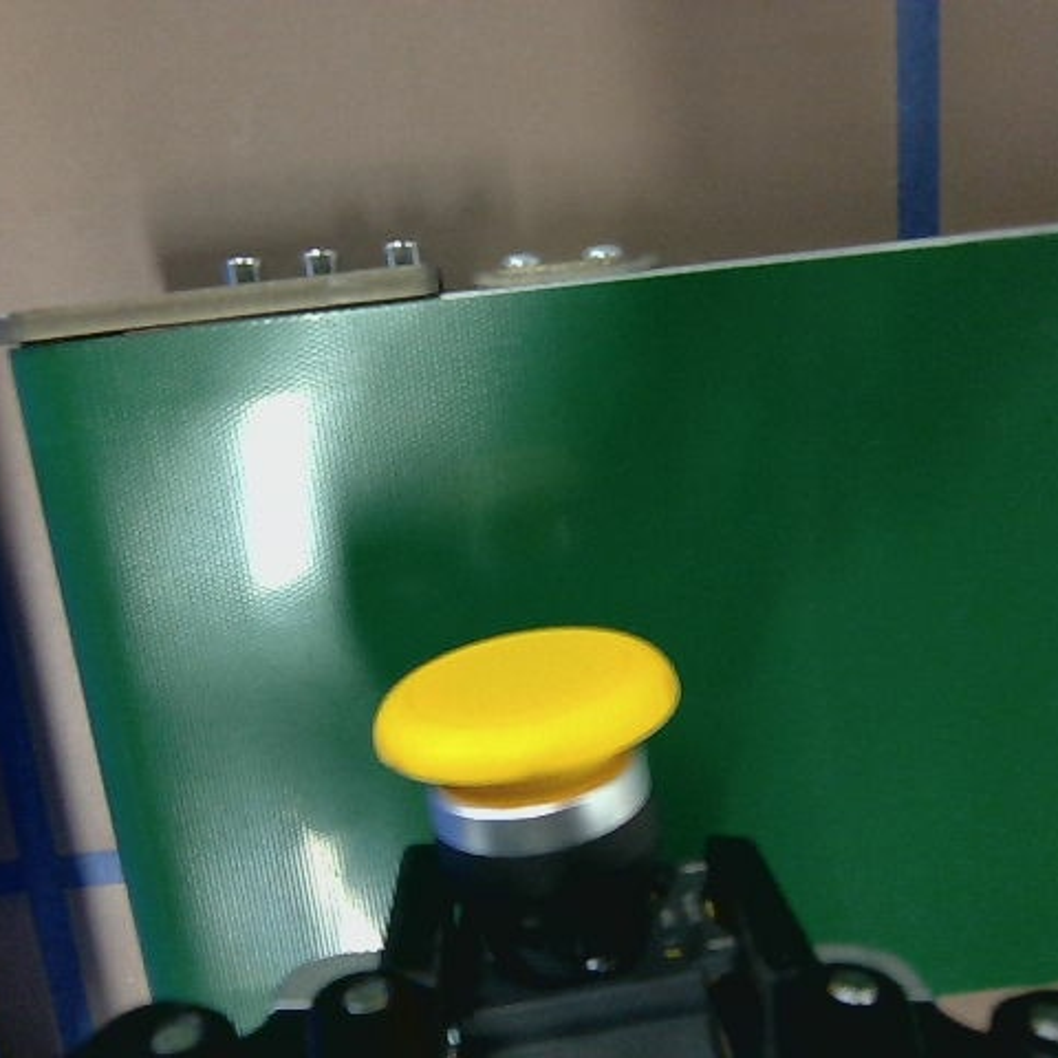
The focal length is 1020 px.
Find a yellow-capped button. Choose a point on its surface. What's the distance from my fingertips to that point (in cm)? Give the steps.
Where the fingertips would meet: at (594, 899), depth ≈ 16.0 cm
Yellow-capped button: at (536, 715), depth ≈ 13.7 cm
Ahead = object depth - fingertip depth = 13.7 - 16.0 = -2.3 cm
Right of the fingertips ≈ -1.0 cm
Down from the fingertips ≈ -3.3 cm
Distance = √(ahead² + right² + down²) = √((-2.3)² + (-1.0)² + (-3.3)²) = 4.1 cm
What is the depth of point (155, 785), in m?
0.199
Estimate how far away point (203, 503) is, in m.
0.187
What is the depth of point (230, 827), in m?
0.201
